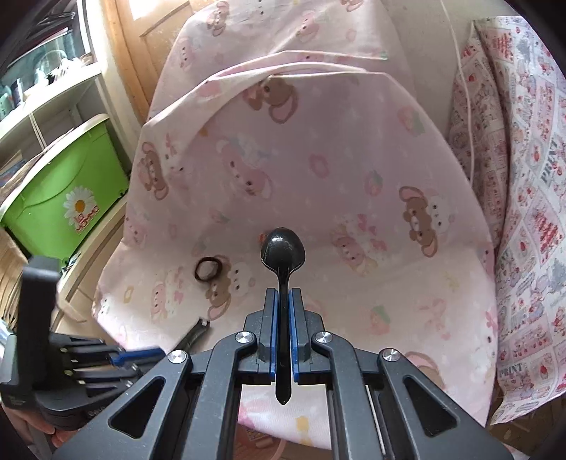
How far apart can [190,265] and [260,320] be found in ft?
0.790

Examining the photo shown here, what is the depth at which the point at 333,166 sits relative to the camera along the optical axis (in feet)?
0.670

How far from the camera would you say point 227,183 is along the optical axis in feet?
0.802

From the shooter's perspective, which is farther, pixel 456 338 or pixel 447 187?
pixel 447 187

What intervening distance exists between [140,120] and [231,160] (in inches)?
26.17

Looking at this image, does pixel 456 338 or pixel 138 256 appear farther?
pixel 138 256

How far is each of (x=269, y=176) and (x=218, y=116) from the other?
8.4 cm

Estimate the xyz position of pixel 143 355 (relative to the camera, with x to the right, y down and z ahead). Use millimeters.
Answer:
(-135, 114, 156)

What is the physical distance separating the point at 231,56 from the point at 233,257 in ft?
1.240

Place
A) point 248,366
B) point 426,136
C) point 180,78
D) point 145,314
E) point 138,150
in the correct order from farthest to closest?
point 180,78 → point 138,150 → point 145,314 → point 426,136 → point 248,366

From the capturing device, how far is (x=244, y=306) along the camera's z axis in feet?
0.766

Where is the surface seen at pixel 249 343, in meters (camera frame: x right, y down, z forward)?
(-0.012, 0.039, 0.073)

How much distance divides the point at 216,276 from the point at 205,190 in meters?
0.114

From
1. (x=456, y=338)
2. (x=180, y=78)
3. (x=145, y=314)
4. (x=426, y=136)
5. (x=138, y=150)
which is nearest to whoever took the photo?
(x=456, y=338)

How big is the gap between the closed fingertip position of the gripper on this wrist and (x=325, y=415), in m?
0.118

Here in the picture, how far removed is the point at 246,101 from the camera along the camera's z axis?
0.167 m

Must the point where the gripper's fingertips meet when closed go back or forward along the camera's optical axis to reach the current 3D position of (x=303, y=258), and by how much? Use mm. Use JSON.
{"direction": "forward", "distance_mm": 20}

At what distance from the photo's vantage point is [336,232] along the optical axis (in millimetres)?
259

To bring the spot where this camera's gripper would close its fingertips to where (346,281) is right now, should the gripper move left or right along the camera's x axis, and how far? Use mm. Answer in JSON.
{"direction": "right", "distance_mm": 69}

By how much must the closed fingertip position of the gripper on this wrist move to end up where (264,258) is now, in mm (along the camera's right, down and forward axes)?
(-13, -23, 17)

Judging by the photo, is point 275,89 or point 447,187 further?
point 447,187

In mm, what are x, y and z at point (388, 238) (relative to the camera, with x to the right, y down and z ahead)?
(131, 0, 247)

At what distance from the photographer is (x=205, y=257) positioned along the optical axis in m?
0.302

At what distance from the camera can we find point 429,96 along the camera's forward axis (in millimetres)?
241

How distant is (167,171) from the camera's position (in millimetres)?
257

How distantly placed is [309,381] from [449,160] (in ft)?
0.797

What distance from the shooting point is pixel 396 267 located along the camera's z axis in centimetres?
22.2
